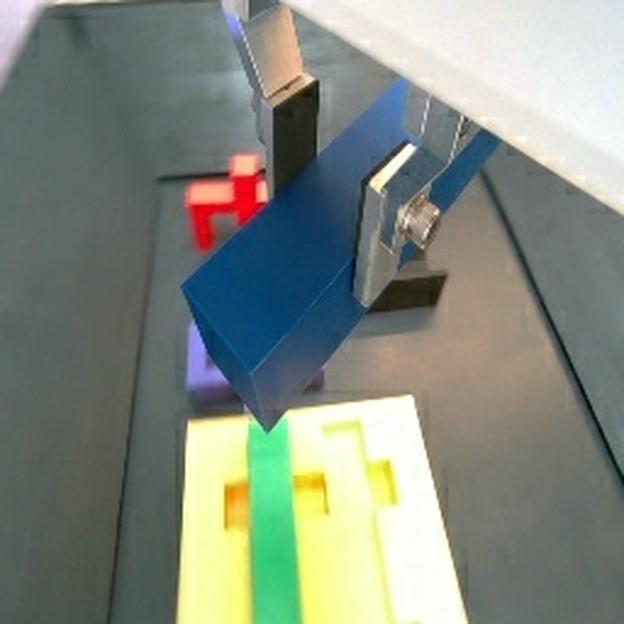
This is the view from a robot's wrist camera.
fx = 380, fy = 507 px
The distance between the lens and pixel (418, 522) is 13.4 in.
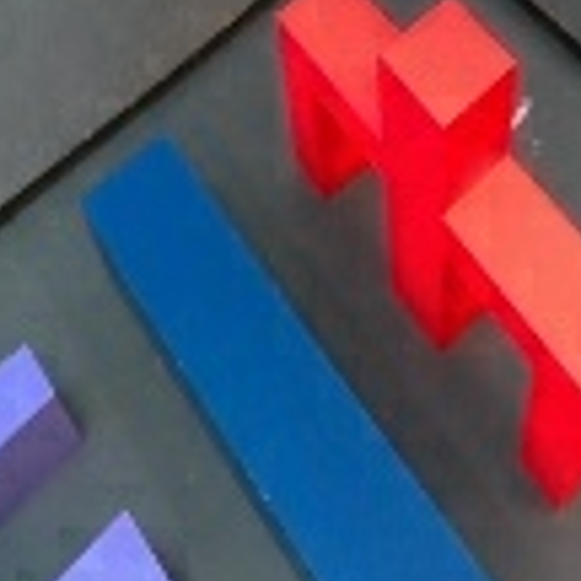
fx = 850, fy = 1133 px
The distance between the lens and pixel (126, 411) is 13.0 in.
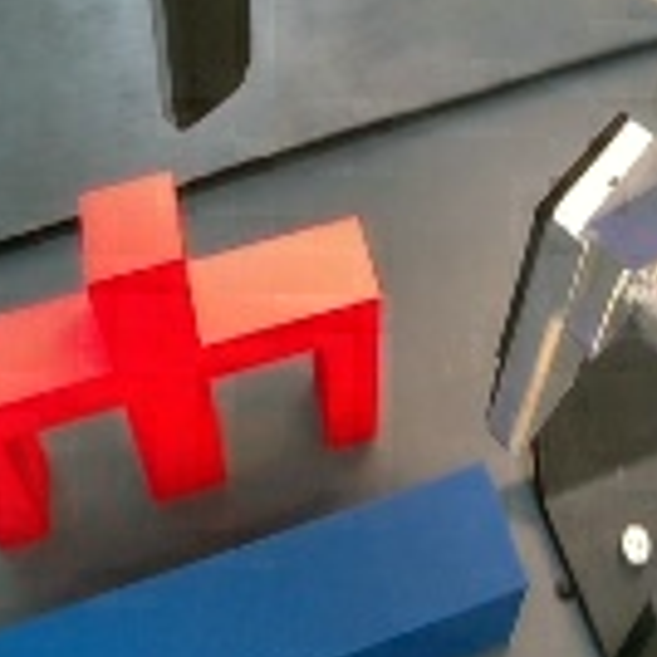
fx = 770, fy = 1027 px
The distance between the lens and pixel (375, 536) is 10.1 in.
